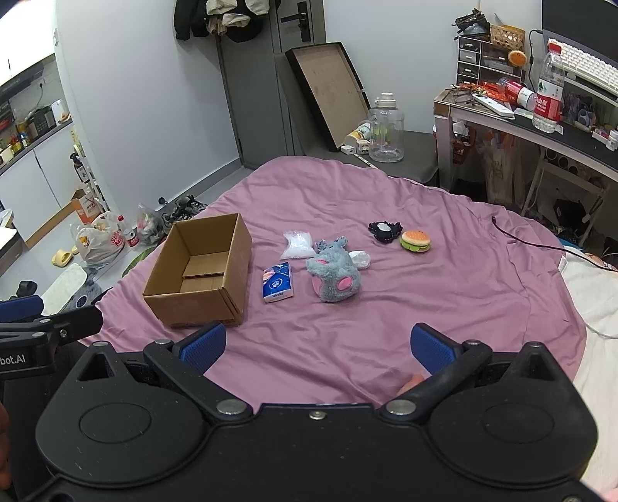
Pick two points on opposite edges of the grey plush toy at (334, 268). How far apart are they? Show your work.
True size ≈ 7.0 cm
Endpoints: (311, 278), (352, 262)
Size in the image = √((352 - 311)² + (278 - 262)²) = 44 px
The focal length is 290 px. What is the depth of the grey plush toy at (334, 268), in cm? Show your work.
Depth = focal length × true size / size in the image = 290 × 7.0 / 44 = 46.1 cm
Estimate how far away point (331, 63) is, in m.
0.98
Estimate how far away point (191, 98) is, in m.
1.40
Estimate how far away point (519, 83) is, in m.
0.61
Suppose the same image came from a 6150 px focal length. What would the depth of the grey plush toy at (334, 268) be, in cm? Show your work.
Depth = focal length × true size / size in the image = 6150 × 7.0 / 44 = 978.4 cm
